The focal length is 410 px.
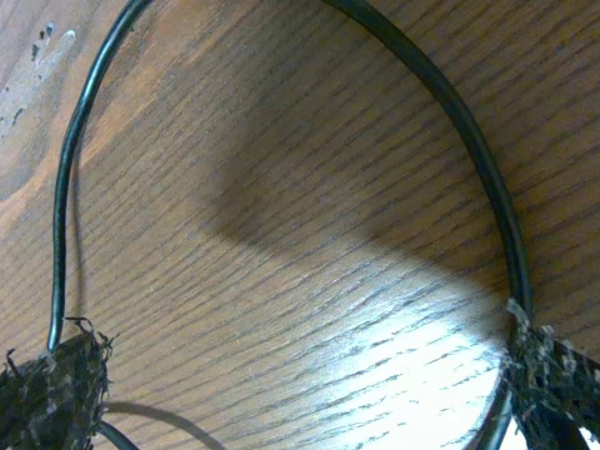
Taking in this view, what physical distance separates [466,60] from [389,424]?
0.335 ft

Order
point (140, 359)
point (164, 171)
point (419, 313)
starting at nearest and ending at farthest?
point (419, 313) → point (164, 171) → point (140, 359)

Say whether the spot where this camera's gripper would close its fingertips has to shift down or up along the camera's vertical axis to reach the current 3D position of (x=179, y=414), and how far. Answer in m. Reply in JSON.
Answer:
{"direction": "down", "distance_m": 0.039}

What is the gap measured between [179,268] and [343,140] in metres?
0.075

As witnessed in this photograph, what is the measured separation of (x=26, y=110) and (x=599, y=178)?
20.0 cm

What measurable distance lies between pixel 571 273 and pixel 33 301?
21.0cm

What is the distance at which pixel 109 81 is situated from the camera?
14.5 centimetres

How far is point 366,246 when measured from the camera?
11.4 cm

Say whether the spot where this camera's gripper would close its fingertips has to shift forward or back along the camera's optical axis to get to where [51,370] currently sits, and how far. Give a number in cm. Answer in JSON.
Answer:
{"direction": "back", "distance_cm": 2.0}

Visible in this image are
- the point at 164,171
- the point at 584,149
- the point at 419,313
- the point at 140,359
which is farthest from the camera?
the point at 140,359

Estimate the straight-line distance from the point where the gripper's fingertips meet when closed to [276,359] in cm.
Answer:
4.0

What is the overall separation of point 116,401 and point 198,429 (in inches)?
1.71

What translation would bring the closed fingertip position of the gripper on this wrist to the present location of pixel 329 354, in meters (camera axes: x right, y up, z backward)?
(0.010, -0.005, -0.030)

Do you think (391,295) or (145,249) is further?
(145,249)

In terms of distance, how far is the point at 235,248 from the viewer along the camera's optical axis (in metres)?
0.133

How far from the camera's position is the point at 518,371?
0.301 ft

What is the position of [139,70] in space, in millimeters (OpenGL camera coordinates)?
(-56, 53, -139)

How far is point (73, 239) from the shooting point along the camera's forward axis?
0.167 metres

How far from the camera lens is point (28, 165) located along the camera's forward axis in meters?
0.172

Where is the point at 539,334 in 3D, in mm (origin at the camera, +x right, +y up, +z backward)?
(59, -27, -99)

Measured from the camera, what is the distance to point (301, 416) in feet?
0.436

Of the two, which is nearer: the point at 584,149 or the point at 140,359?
the point at 584,149

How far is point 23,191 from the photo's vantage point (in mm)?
177

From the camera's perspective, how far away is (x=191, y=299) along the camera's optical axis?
14.5cm

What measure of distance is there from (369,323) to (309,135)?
57mm

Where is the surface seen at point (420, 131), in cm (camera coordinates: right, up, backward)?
(3.1, 2.4, -10.4)

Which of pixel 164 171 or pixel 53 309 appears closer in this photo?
pixel 164 171
